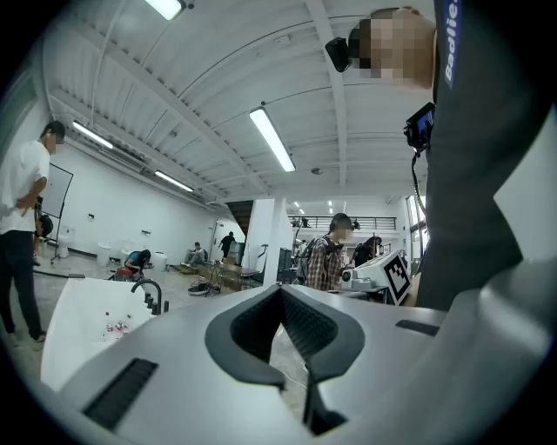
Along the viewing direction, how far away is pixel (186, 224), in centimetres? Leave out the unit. 465.1
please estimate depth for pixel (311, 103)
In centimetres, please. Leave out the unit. 132.3
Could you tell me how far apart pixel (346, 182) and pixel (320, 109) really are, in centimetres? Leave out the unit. 194.0
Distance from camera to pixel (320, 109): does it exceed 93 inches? no
